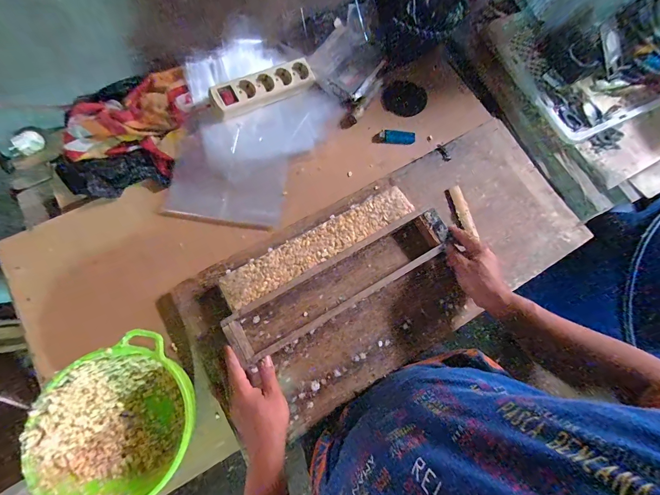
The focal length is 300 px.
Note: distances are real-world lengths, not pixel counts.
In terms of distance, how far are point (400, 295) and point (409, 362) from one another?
0.118 m

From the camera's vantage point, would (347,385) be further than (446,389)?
Yes

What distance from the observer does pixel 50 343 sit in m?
0.510

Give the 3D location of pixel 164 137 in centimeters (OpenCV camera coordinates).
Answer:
(-33.9, -22.6, 61.4)

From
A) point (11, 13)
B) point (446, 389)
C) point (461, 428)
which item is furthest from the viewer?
point (11, 13)

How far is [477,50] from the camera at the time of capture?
746 millimetres

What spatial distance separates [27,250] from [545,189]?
3.357 feet

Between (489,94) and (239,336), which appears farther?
(489,94)

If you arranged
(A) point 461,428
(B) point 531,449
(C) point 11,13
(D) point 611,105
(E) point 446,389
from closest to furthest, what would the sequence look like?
(B) point 531,449 → (A) point 461,428 → (E) point 446,389 → (C) point 11,13 → (D) point 611,105

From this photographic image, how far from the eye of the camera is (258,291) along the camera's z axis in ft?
1.652

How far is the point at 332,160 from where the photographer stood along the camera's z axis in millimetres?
646

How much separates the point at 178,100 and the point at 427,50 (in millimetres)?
545

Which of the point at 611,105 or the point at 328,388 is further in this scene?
the point at 611,105

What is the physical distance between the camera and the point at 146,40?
0.564m

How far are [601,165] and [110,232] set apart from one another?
104.5 cm

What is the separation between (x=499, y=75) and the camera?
2.421 ft

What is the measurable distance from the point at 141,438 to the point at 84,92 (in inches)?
25.42

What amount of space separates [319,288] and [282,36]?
574 millimetres

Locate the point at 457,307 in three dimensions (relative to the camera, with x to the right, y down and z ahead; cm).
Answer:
(23.6, 11.1, 55.3)

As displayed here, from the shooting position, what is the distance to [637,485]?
0.168m

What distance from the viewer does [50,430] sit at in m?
0.413

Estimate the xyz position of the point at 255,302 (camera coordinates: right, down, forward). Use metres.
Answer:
(-0.125, 0.091, 0.500)

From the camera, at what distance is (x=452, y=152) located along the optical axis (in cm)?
63.6
